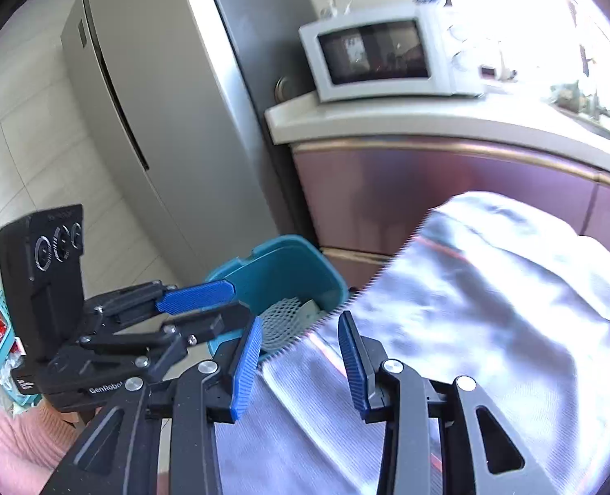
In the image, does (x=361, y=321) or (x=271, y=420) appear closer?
(x=271, y=420)

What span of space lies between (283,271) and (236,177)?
28.8 cm

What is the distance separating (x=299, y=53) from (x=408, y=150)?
0.513 metres

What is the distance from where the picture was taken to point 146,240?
3.797 feet

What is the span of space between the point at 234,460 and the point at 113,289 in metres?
1.279

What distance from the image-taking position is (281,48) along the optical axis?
0.551 metres

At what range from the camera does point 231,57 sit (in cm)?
42.3

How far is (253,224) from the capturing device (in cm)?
67.5

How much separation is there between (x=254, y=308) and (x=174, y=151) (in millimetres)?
500

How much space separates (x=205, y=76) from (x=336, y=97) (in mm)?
363

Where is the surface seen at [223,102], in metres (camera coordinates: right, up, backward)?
(-0.170, 0.310, -0.448)

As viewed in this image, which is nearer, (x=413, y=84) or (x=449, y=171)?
(x=449, y=171)

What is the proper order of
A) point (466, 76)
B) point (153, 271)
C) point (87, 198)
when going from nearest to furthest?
point (466, 76) → point (87, 198) → point (153, 271)

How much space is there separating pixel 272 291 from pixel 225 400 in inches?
15.56

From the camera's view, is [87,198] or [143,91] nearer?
[143,91]

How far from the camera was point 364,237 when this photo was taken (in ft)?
2.138

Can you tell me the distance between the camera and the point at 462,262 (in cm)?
19.6

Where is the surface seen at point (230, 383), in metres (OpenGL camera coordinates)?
(-0.023, -0.043, -0.068)

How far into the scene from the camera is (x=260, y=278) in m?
0.433

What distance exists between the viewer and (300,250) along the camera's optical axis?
39.8 centimetres

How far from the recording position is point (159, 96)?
48.2 centimetres

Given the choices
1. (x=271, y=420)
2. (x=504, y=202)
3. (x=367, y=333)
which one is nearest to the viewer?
(x=271, y=420)

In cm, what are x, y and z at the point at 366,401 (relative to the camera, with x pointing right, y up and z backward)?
(1.9, -4.6, -6.4)
